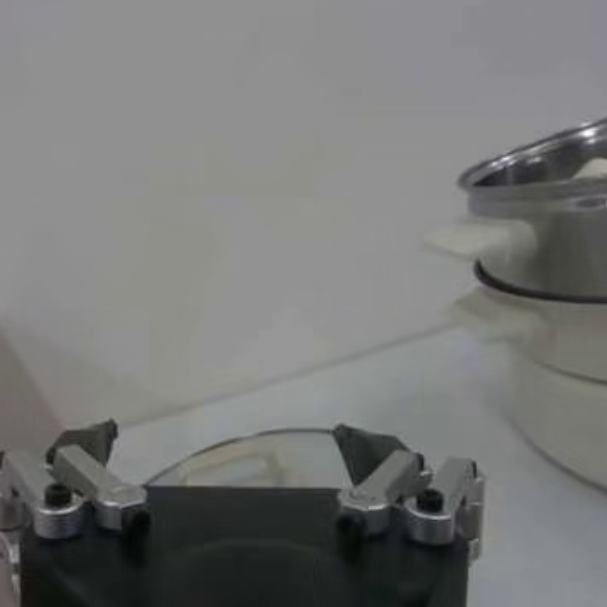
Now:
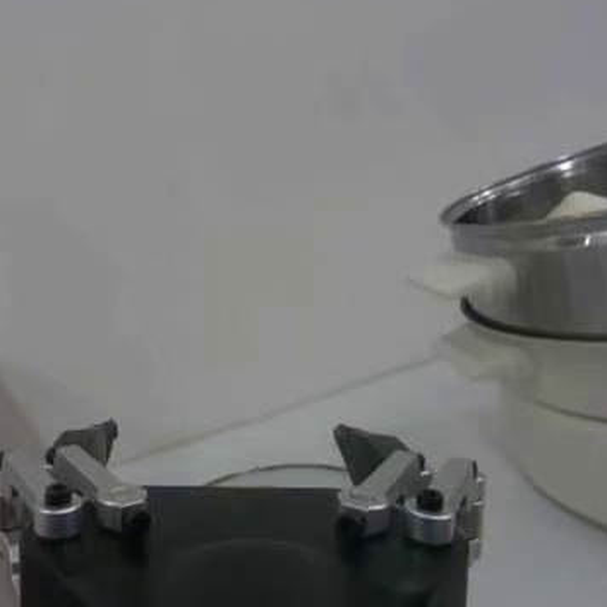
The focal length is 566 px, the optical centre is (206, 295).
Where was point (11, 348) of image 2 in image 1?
[17, 309]
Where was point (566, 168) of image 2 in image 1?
[589, 135]
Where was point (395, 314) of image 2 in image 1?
[403, 283]
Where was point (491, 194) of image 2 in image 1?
[510, 160]
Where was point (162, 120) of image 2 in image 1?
[173, 80]
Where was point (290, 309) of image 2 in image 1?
[298, 276]
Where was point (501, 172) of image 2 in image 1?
[517, 141]
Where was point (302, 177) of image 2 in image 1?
[314, 142]
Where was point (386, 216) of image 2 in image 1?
[398, 184]
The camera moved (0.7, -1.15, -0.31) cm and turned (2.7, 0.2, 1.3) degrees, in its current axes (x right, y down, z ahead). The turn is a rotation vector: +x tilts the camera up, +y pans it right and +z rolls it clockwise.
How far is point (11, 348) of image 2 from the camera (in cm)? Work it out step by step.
In image 1: (17, 309)
Lens distortion: small
Without the rotation = (17, 309) rotated by (-2.7, -0.2, -1.3) degrees = (15, 340)
Shift in y = 340 - 348 = -8 px, too small to triangulate
Estimated depth ≈ 72.7 cm
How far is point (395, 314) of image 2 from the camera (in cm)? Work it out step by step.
In image 1: (403, 283)
Lens distortion: small
Without the rotation = (403, 283) rotated by (-2.7, -0.2, -1.3) degrees = (401, 305)
Shift in y = 305 - 314 = -9 px, too small to triangulate
Estimated depth ≈ 73.3 cm
